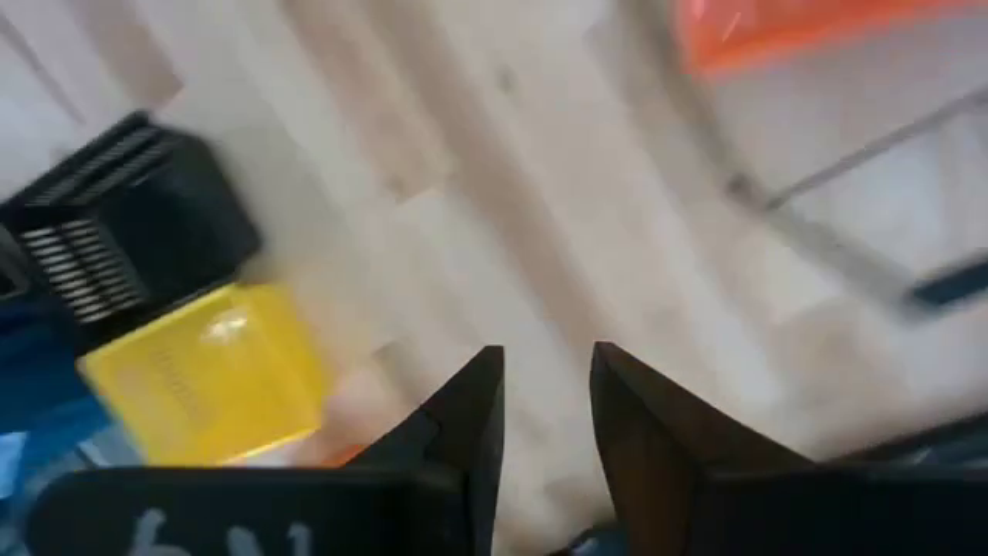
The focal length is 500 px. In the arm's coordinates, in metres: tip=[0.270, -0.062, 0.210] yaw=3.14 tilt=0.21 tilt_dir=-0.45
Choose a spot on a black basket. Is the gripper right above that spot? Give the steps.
Black basket: pixel (131, 229)
Where the gripper would land: (584, 221)
Gap right in the picture ≈ -0.349 m
Gap up in the picture ≈ -0.016 m
Picture right, in the arm's axes = (cos(yaw), sin(yaw)) = (cos(3.14), sin(3.14)) = (-1.000, 0.002)
Picture up, in the arm's axes = (-sin(yaw), cos(yaw)) = (-0.002, -1.000)
Move = gap right × picture right + gap up × picture up = -0.349 × (-1.000, 0.002) + (-0.016) × (-0.002, -1.000) = (0.349, 0.015) m
Goal = tip + move = (0.270, -0.062) + (0.349, 0.015) = (0.619, -0.047) m
Length of the move = √(0.349² + 0.015²) = 0.349 m
Lined up (within 0.02 m)? 0.349 ≥ 0.02, so no
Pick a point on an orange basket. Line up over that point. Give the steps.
Orange basket: pixel (735, 31)
Where the gripper would land: (584, 221)
Gap right in the picture ≈ 0.075 m
Gap up in the picture ≈ 0.105 m
Picture right, in the arm's axes = (cos(yaw), sin(yaw)) = (cos(3.14), sin(3.14)) = (-1.000, 0.002)
Picture up, in the arm's axes = (-sin(yaw), cos(yaw)) = (-0.002, -1.000)
Move = gap right × picture right + gap up × picture up = 0.075 × (-1.000, 0.002) + 0.105 × (-0.002, -1.000) = (-0.075, -0.105) m
Goal = tip + move = (0.270, -0.062) + (-0.075, -0.105) = (0.195, -0.167) m
Length of the move = √((-0.075)² + (-0.105)²) = 0.129 m
Lined up to begin with (within 0.02 m)? 0.129 ≥ 0.02, so no
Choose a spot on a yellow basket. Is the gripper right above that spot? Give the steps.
Yellow basket: pixel (207, 380)
Where the gripper would land: (584, 221)
Gap right in the picture ≈ -0.304 m
Gap up in the picture ≈ -0.141 m
Picture right, in the arm's axes = (cos(yaw), sin(yaw)) = (cos(3.14), sin(3.14)) = (-1.000, 0.002)
Picture up, in the arm's axes = (-sin(yaw), cos(yaw)) = (-0.002, -1.000)
Move = gap right × picture right + gap up × picture up = -0.304 × (-1.000, 0.002) + (-0.141) × (-0.002, -1.000) = (0.304, 0.140) m
Goal = tip + move = (0.270, -0.062) + (0.304, 0.140) = (0.574, 0.078) m
Length of the move = √(0.304² + 0.140²) = 0.335 m
Lined up (within 0.02 m)? 0.335 ≥ 0.02, so no
